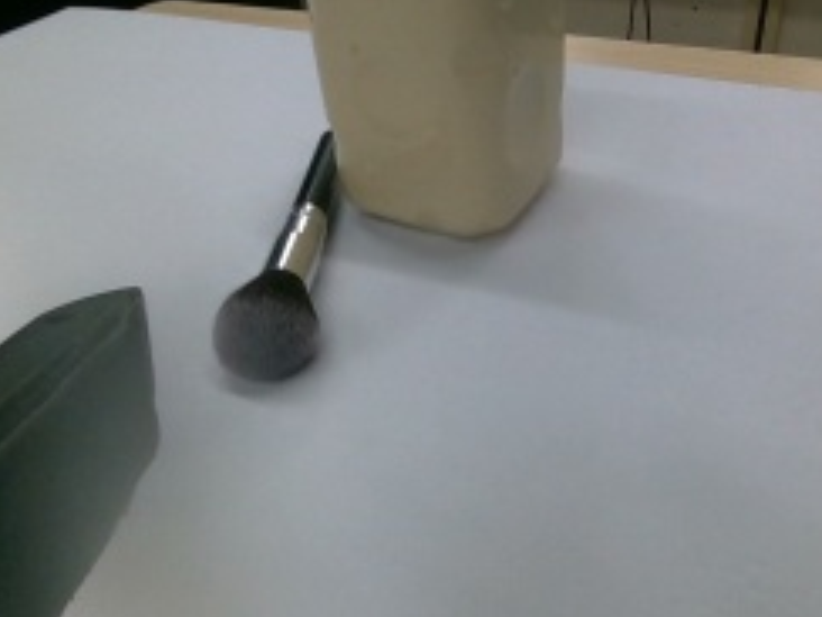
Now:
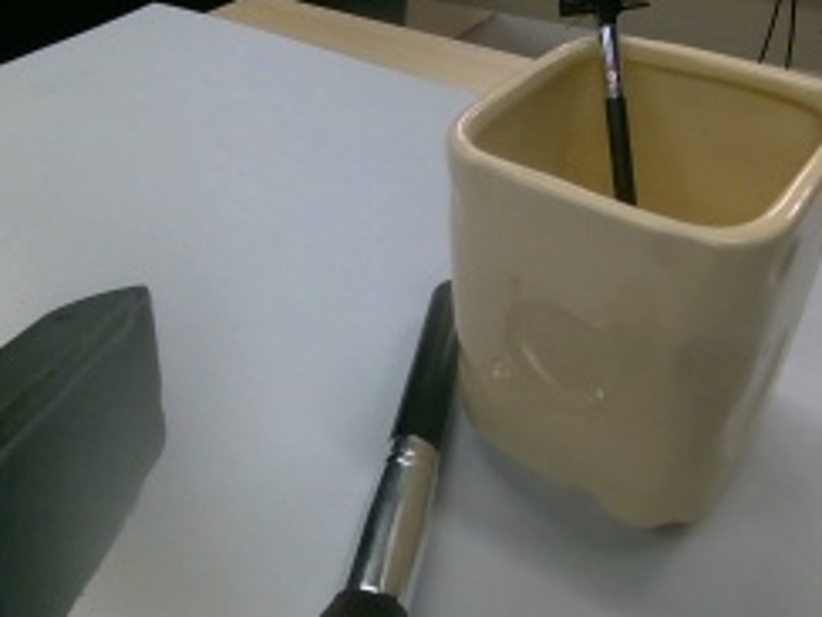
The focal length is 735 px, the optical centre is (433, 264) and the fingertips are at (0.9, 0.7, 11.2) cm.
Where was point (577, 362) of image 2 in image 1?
[406, 108]
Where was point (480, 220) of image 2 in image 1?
[326, 8]
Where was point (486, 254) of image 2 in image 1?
[334, 33]
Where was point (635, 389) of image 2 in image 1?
[443, 112]
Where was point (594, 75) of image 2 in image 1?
out of view
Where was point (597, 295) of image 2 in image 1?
[402, 36]
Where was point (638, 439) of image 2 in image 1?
[451, 149]
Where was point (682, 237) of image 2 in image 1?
out of view
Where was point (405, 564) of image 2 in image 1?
[304, 262]
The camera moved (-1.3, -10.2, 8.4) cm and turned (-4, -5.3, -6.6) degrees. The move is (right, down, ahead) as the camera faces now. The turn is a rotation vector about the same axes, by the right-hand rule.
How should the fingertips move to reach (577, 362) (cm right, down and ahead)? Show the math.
Match in image 1: (406, 108)
Lens distortion: small
Without the rotation = (406, 108) rotated by (4, 5.3, 6.6) degrees = (496, 55)
Parallax in y = 55 − 362 = -307 px
Pixels from centre = 55 − 264 = -209 px
Depth = (focal length × move down − pixels from centre × move ahead) / parallax = (735 × (-10.2) − (-209) × 8.4) / (-307) = (-7497 − (-1755.6)) / (-307) = -5741.4 / (-307) = 18.7 cm
Right of the camera = (x − centre x) × depth / focal length = (577 − 433) × 18.7 / 735 = 3.7 cm
Down from the camera = (y − centre y) × depth / focal length = (362 − 264) × 18.7 / 735 = 2.5 cm
Offset = (right, down, depth) − fingertips = (3.7, 2.5, 18.7) − (0.9, 0.7, 11.2) = (2.8, 1.8, 7.5) cm
Between the fingers? no
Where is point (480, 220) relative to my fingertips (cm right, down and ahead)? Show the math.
Match in image 1: (326, 8)
Lens distortion: small
Without the rotation = (326, 8) rotated by (4, 5.3, 6.6) degrees = (426, -56)
Parallax in y = -56 − 220 = -276 px
Pixels from centre = -56 − 264 = -320 px
Depth = (focal length × move down − pixels from centre × move ahead) / parallax = (735 × (-10.2) − (-320) × 8.4) / (-276) = (-7497 − (-2688)) / (-276) = -4809 / (-276) = 17.4 cm
Right of the camera = (x − centre x) × depth / focal length = (480 − 433) × 17.4 / 735 = 1.1 cm
Down from the camera = (y − centre y) × depth / focal length = (220 − 264) × 17.4 / 735 = -1.0 cm
Offset = (right, down, depth) − fingertips = (1.1, -1.0, 17.4) − (0.9, 0.7, 11.2) = (0.2, -1.7, 6.2) cm
Between the fingers? no
